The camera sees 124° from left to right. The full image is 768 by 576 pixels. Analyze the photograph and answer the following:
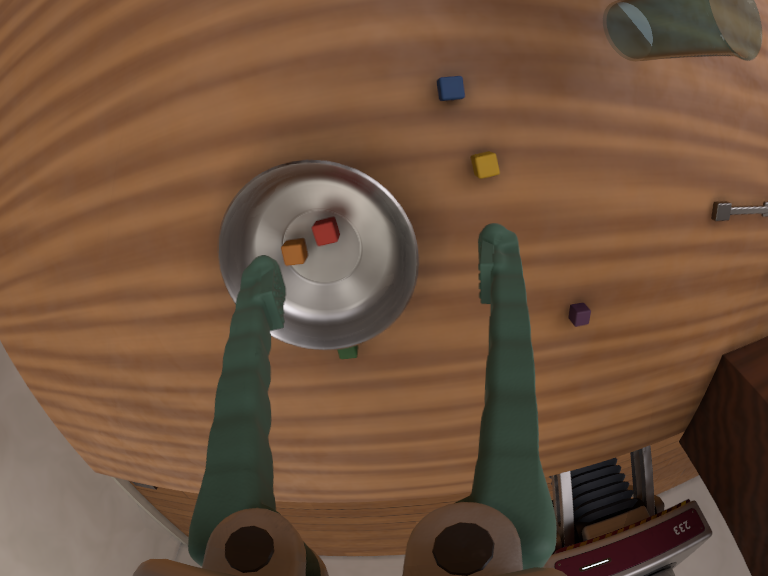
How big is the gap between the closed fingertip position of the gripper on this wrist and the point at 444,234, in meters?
0.142

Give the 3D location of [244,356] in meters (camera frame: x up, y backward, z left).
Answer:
(-0.021, -0.102, 0.043)

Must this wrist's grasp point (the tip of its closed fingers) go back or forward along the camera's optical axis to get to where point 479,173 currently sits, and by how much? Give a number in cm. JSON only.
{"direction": "forward", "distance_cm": 8.5}

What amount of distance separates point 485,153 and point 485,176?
0.019m

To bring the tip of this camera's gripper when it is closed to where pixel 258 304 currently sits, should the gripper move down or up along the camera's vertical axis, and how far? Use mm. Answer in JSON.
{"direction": "down", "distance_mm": 20}

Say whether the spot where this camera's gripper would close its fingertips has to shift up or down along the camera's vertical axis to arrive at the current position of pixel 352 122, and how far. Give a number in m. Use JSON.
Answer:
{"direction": "up", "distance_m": 0.117}

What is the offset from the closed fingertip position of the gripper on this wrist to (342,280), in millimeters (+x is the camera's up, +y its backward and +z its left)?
(-7, -140, 34)

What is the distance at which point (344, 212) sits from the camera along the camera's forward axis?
11.13 inches

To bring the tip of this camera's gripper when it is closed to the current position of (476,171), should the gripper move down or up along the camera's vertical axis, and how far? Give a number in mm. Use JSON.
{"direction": "up", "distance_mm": 78}

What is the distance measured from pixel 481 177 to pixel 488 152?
0.023 metres

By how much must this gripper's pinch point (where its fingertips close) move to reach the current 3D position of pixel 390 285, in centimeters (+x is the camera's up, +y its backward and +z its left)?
(-1.1, -12.6, -0.8)

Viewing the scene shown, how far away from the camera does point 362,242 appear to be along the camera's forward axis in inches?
11.64

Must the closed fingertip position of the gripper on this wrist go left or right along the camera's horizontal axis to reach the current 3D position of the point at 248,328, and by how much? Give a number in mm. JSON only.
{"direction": "left", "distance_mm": 45}

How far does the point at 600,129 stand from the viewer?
25.0 centimetres

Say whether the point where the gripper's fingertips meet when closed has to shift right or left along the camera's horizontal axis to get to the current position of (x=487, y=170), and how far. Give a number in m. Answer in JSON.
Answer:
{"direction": "right", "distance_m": 0.083}

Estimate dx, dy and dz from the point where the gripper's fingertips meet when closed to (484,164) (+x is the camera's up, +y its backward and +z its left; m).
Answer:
(0.082, -0.081, -0.080)

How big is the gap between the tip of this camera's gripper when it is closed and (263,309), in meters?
0.063

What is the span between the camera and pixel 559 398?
1.293 feet

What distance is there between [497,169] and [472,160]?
21mm

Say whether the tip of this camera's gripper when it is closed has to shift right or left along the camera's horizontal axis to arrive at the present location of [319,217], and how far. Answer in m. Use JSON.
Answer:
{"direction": "left", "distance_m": 0.051}
